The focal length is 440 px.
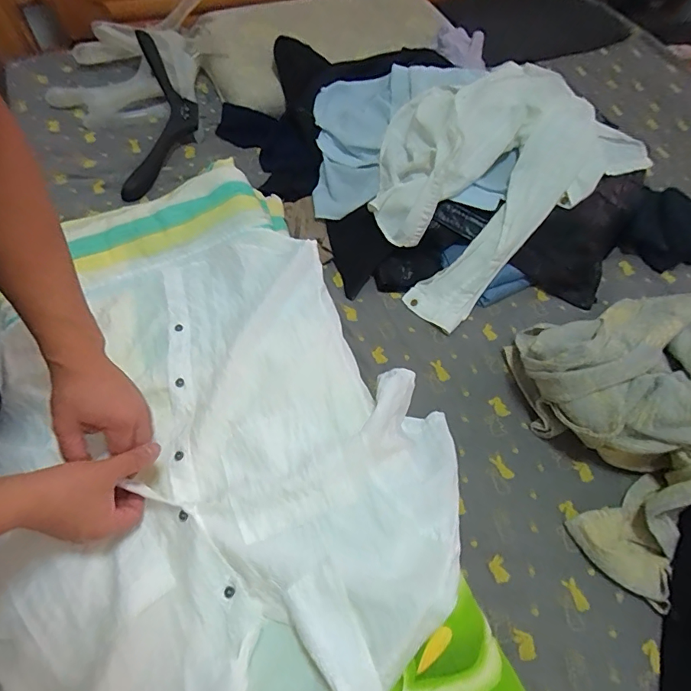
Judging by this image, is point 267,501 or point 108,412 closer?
point 108,412

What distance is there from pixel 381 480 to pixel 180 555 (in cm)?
24.1

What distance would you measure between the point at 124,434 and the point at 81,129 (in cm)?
96.1

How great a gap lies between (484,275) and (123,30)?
1148 mm

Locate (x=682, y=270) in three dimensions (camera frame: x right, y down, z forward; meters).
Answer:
(0.741, -0.164, 0.967)

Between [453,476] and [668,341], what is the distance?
39.7 cm

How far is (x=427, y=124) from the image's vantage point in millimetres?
871

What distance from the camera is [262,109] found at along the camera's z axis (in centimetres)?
108.2

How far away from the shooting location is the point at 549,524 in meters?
0.65

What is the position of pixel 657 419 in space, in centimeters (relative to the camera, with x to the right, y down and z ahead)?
(43.0, 10.2, 60.7)

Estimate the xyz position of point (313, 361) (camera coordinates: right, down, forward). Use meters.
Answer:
(-0.044, 0.023, 0.615)

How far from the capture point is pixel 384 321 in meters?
0.81

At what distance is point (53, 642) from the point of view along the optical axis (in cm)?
43.9

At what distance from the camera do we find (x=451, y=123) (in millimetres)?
861

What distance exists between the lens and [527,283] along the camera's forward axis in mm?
867

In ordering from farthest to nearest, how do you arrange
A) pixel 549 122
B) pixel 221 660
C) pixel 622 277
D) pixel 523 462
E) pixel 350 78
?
1. pixel 350 78
2. pixel 622 277
3. pixel 549 122
4. pixel 523 462
5. pixel 221 660

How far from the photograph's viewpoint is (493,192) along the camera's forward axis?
0.86 meters

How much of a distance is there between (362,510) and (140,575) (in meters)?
0.25

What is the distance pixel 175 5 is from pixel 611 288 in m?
1.36

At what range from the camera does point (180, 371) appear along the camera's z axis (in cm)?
60.1

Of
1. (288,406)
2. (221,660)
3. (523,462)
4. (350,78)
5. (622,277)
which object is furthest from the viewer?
(350,78)

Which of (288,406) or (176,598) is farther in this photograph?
(288,406)

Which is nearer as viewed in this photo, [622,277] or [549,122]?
[549,122]
